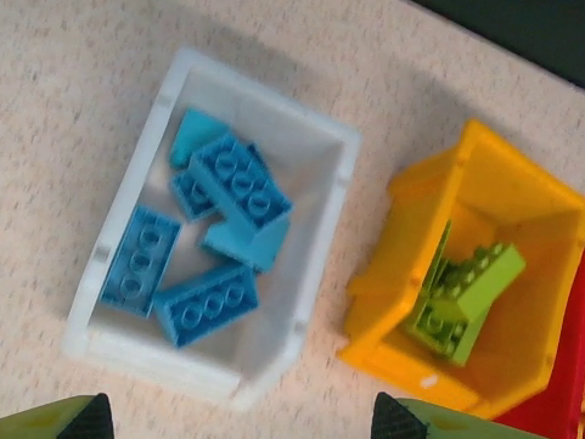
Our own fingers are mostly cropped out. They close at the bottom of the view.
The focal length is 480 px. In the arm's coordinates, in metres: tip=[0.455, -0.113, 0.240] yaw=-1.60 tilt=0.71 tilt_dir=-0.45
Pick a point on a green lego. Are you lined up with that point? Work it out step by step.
Green lego: at (468, 290)
Going straight down, the gripper lands at: (137, 357)
Gap right in the picture ≈ 0.219 m
Gap up in the picture ≈ 0.043 m
Picture right, in the arm's axes = (cos(yaw), sin(yaw)) = (cos(-1.60), sin(-1.60)) = (-0.029, -1.000)
Picture up, in the arm's axes = (-sin(yaw), cos(yaw)) = (1.000, -0.029)
Move = gap right × picture right + gap up × picture up = 0.219 × (-0.029, -1.000) + 0.043 × (1.000, -0.029) = (0.037, -0.220) m
New position = tip + move = (0.455, -0.113) + (0.037, -0.220) = (0.492, -0.333) m
Distance to move = √(0.037² + (-0.220)²) = 0.223 m
Lined up (within 0.02 m)? 0.223 ≥ 0.02, so no
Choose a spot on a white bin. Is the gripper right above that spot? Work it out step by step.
White bin: at (108, 333)
Going straight down, the gripper lands at: (137, 357)
Gap right in the picture ≈ -0.016 m
Gap up in the picture ≈ 0.014 m
Picture right, in the arm's axes = (cos(yaw), sin(yaw)) = (cos(-1.60), sin(-1.60)) = (-0.029, -1.000)
Picture up, in the arm's axes = (-sin(yaw), cos(yaw)) = (1.000, -0.029)
Move = gap right × picture right + gap up × picture up = -0.016 × (-0.029, -1.000) + 0.014 × (1.000, -0.029) = (0.014, 0.016) m
New position = tip + move = (0.455, -0.113) + (0.014, 0.016) = (0.469, -0.097) m
Distance to move = √(0.014² + 0.016²) = 0.021 m
Lined up (within 0.02 m)? 0.021 ≥ 0.02, so no
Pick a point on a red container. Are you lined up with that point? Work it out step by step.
Red container: at (549, 415)
Going straight down, the gripper lands at: (137, 357)
Gap right in the picture ≈ 0.274 m
Gap up in the picture ≈ -0.041 m
Picture right, in the arm's axes = (cos(yaw), sin(yaw)) = (cos(-1.60), sin(-1.60)) = (-0.029, -1.000)
Picture up, in the arm's axes = (-sin(yaw), cos(yaw)) = (1.000, -0.029)
Move = gap right × picture right + gap up × picture up = 0.274 × (-0.029, -1.000) + (-0.041) × (1.000, -0.029) = (-0.049, -0.273) m
New position = tip + move = (0.455, -0.113) + (-0.049, -0.273) = (0.406, -0.386) m
Distance to move = √((-0.049)² + (-0.273)²) = 0.277 m
Lined up (within 0.02 m)? 0.277 ≥ 0.02, so no
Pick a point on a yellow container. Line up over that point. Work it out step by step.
Yellow container: at (495, 196)
Going straight down, the gripper lands at: (137, 357)
Gap right in the picture ≈ 0.267 m
Gap up in the picture ≈ 0.118 m
Picture right, in the arm's axes = (cos(yaw), sin(yaw)) = (cos(-1.60), sin(-1.60)) = (-0.029, -1.000)
Picture up, in the arm's axes = (-sin(yaw), cos(yaw)) = (1.000, -0.029)
Move = gap right × picture right + gap up × picture up = 0.267 × (-0.029, -1.000) + 0.118 × (1.000, -0.029) = (0.110, -0.270) m
New position = tip + move = (0.455, -0.113) + (0.110, -0.270) = (0.565, -0.383) m
Distance to move = √(0.110² + (-0.270)²) = 0.292 m
Already lined up (within 0.02 m)? 0.292 ≥ 0.02, so no
